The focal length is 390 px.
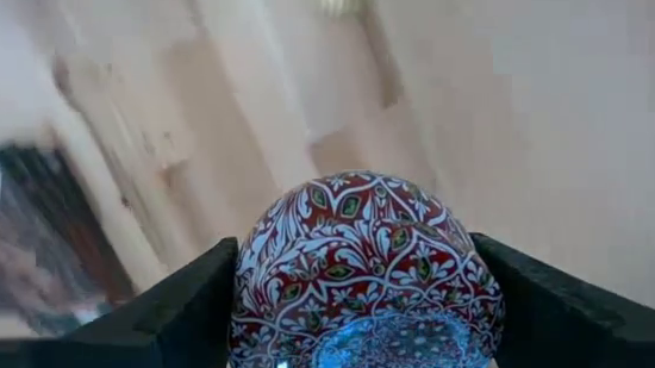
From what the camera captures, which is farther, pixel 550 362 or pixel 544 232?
pixel 544 232

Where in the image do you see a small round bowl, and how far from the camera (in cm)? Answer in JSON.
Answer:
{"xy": [365, 289], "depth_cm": 7.2}

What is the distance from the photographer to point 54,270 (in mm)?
302

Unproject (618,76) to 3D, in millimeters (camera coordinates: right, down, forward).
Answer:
(207, -76, 277)

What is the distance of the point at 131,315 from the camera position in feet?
0.20

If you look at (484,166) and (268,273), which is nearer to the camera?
(268,273)

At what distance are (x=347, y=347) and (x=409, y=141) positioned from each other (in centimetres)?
23.8

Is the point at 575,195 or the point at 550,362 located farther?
the point at 575,195

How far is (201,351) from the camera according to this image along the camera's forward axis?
68mm

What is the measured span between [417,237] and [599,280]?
0.32 metres

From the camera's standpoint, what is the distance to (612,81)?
0.911ft

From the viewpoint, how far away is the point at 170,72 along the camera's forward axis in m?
0.30

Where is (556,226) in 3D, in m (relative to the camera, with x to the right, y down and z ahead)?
(0.181, 0.034, 0.305)

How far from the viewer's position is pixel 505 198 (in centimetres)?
30.2

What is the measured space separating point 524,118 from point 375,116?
4.31 inches

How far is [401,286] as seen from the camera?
0.07 metres

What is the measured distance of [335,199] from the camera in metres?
0.08

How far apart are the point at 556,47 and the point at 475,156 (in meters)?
0.09
